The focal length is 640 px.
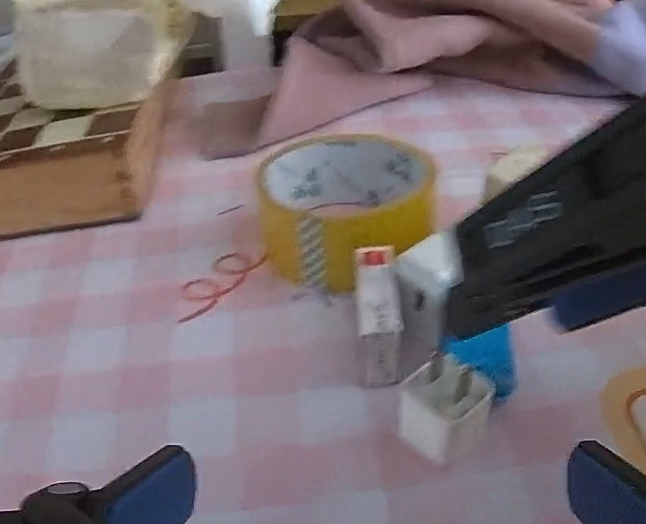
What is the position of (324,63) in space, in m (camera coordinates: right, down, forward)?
(0.000, -0.139, 0.436)

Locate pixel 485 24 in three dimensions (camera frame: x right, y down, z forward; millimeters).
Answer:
(120, -182, 454)

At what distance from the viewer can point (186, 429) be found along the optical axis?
0.819 ft

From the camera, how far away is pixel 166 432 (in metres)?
0.248

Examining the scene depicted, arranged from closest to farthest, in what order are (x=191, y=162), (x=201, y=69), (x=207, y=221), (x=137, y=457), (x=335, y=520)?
(x=335, y=520) < (x=137, y=457) < (x=207, y=221) < (x=191, y=162) < (x=201, y=69)

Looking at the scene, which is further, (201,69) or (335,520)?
(201,69)

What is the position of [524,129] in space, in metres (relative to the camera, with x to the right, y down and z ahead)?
(0.142, -0.096, 0.436)

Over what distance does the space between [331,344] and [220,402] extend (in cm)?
5.6

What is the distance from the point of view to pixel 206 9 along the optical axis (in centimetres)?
34.4

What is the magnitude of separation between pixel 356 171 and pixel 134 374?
0.538 feet

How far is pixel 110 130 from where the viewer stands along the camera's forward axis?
34.9cm

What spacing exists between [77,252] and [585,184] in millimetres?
298

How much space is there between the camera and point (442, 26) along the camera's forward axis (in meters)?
0.444

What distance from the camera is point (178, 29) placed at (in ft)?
1.207

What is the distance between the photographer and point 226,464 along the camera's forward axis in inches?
9.29

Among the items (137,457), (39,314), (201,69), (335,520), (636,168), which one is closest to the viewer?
(636,168)

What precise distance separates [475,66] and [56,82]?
315 millimetres

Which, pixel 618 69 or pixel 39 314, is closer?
pixel 39 314

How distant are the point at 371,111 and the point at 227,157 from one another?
0.113 meters

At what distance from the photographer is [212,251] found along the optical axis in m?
0.339

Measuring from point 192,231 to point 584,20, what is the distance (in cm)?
33.0

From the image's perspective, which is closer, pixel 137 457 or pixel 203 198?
pixel 137 457

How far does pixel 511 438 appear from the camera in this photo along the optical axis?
0.778 feet
